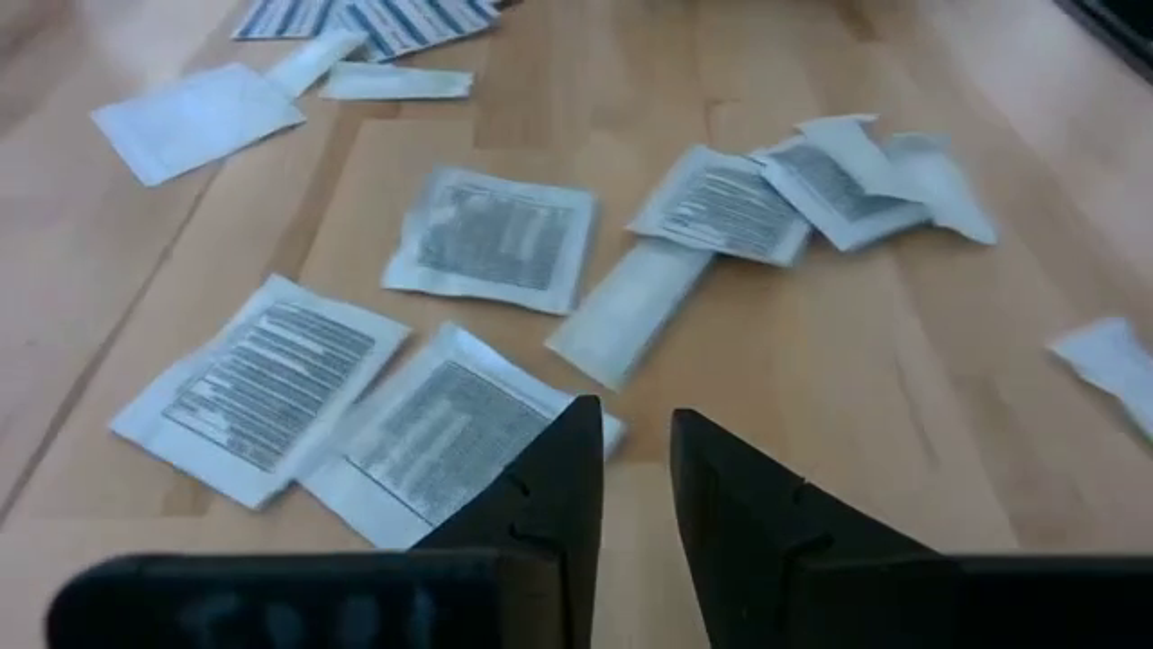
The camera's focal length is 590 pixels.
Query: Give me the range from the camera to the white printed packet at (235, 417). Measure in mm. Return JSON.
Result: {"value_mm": 140}
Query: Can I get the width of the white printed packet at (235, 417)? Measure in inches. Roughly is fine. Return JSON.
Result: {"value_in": 2}
